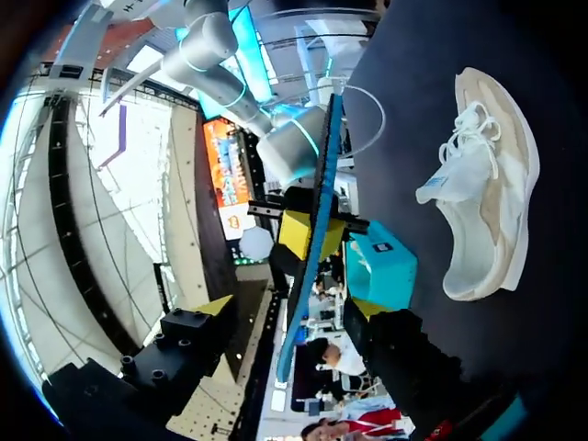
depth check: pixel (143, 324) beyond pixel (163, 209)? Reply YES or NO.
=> NO
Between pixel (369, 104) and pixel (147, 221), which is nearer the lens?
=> pixel (369, 104)
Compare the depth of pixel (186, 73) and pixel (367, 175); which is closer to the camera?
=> pixel (186, 73)
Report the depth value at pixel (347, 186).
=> about 2.59 m
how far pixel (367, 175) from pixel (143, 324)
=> about 5.50 m
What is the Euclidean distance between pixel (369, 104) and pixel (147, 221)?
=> about 5.51 m
